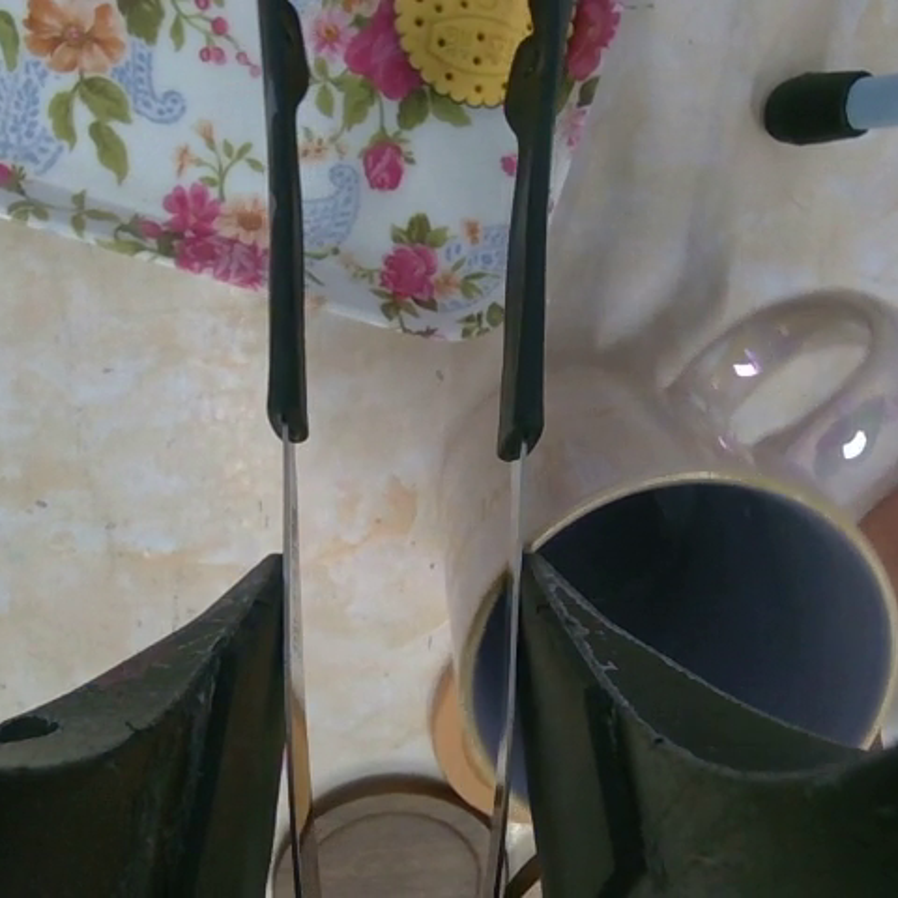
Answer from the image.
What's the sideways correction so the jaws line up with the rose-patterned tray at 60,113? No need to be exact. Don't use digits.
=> Ninety-five millimetres left
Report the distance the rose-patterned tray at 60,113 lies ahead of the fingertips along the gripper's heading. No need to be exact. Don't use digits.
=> One hundred thirty-two millimetres
